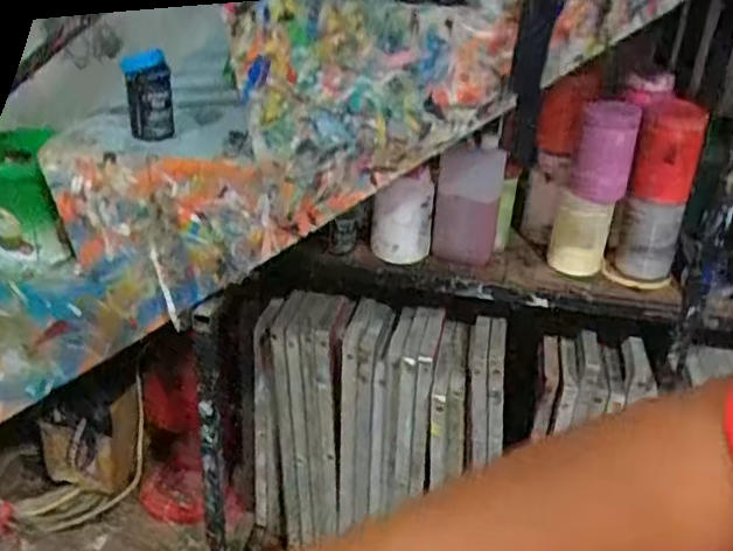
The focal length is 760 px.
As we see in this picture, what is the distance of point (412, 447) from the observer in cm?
128.3

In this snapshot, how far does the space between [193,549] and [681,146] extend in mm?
1207

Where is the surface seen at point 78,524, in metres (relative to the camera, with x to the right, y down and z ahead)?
(-0.579, 0.501, 1.535)

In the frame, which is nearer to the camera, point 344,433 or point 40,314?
point 40,314

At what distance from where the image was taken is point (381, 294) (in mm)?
1321

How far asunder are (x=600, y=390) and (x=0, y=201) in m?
0.98

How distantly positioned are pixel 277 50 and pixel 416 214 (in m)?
0.40

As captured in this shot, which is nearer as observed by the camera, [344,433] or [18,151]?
[18,151]

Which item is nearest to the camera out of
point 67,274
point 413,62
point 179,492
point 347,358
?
point 413,62

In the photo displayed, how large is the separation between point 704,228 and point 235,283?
686 millimetres

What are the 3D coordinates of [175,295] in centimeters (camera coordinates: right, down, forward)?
(-27.3, 2.9, 109.2)

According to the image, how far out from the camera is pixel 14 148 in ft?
3.60

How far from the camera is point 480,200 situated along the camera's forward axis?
1247 mm

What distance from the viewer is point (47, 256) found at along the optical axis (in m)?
1.14

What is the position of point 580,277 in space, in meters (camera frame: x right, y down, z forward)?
(0.351, 0.003, 1.251)

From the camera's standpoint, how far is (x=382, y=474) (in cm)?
133.1

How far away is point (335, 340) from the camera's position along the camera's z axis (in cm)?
129.4

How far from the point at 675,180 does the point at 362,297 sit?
0.53 m

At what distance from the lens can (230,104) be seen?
3.357ft

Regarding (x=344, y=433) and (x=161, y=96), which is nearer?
(x=161, y=96)

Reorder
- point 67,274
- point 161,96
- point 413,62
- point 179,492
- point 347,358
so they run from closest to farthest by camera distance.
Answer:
1. point 413,62
2. point 161,96
3. point 67,274
4. point 347,358
5. point 179,492

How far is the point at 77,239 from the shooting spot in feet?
3.58

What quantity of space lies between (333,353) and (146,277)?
1.180ft
